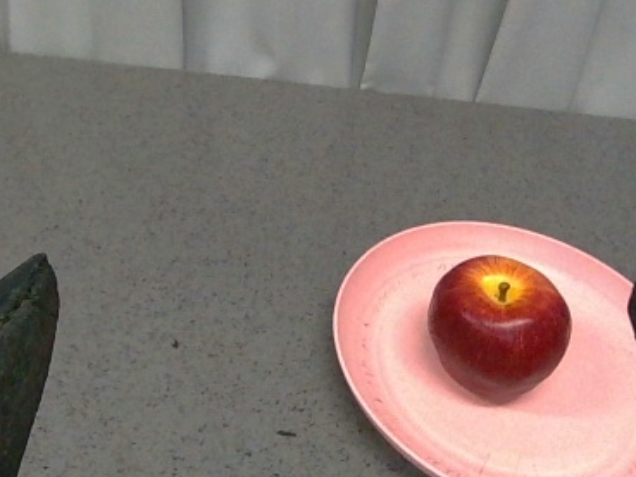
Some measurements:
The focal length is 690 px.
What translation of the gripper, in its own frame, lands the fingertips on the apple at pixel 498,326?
116 mm right, 209 mm down, 206 mm forward
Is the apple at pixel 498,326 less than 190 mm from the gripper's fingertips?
nope
